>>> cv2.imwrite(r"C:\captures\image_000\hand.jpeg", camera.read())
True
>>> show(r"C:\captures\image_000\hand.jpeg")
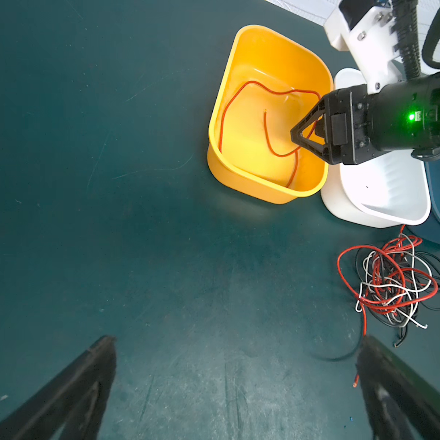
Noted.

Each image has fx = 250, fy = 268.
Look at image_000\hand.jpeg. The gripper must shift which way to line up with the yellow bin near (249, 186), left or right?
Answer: right
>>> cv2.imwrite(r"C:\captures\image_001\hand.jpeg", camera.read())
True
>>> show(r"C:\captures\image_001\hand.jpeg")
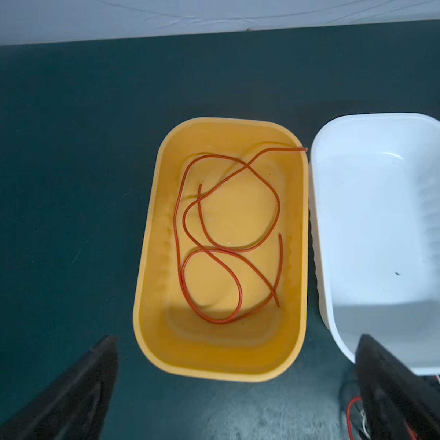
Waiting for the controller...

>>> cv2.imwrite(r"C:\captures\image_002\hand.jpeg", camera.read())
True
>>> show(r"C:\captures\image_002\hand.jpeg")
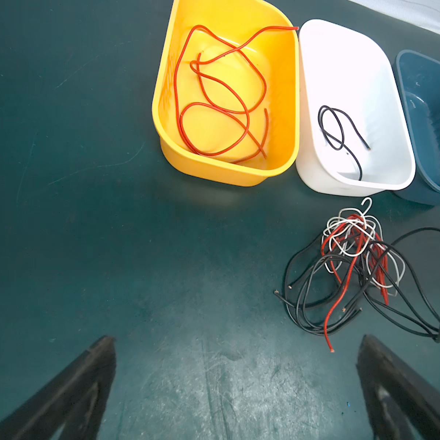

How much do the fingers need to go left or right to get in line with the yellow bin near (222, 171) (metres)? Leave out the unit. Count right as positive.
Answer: -0.011
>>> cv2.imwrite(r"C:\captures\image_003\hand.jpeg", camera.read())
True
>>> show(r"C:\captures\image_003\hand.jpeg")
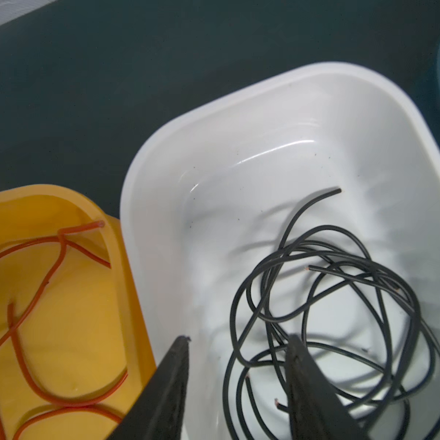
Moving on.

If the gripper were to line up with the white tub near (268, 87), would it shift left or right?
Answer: right
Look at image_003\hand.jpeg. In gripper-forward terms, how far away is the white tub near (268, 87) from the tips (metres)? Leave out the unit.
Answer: 0.085
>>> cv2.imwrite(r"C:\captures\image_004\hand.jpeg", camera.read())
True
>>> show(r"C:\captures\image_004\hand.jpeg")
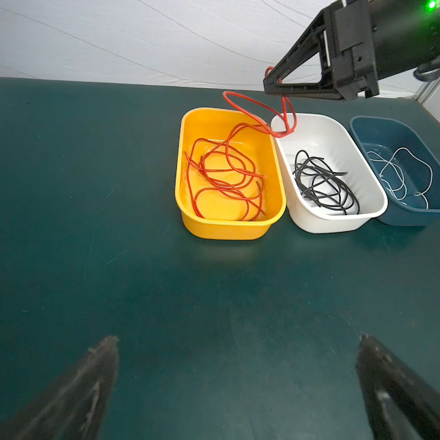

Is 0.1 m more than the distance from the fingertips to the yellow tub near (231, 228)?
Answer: Nope.
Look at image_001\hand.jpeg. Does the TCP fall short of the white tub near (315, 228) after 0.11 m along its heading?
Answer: Yep.
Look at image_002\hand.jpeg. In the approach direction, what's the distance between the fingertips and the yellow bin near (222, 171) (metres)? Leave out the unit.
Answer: 0.195
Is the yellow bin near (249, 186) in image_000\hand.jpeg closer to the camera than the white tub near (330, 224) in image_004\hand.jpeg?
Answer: Yep.
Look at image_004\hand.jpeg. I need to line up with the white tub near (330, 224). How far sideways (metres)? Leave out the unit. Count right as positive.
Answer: 0.155
